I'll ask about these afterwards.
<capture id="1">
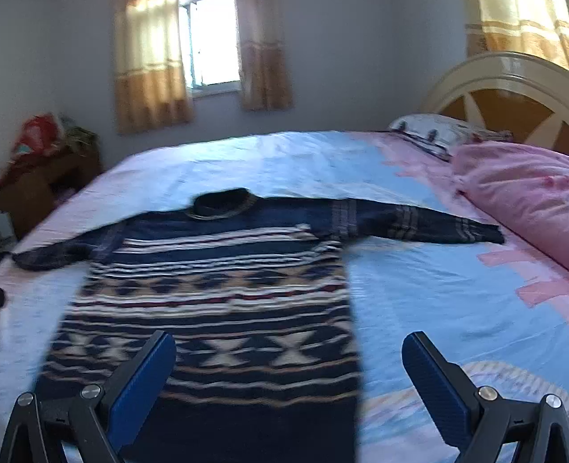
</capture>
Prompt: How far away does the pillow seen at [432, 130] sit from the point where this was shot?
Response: approx. 89.2cm

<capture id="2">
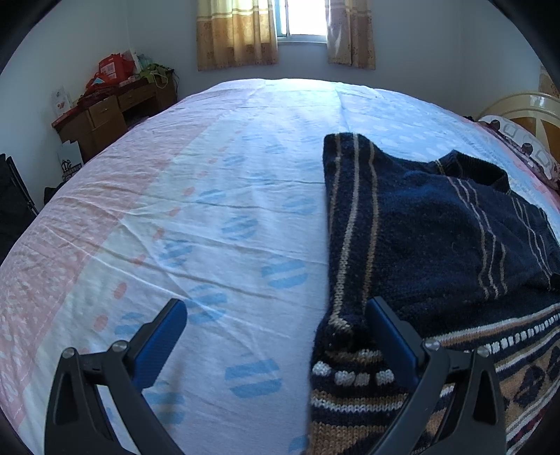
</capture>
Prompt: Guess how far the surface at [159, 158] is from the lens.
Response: approx. 25.3cm

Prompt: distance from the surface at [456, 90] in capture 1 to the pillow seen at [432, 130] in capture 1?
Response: approx. 51.6cm

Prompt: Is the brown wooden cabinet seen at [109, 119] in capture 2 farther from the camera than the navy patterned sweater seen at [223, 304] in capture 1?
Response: yes

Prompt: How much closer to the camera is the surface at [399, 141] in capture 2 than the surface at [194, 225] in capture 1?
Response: 20.3cm

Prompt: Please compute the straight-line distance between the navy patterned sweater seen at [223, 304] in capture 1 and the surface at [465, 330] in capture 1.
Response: approx. 28.8cm

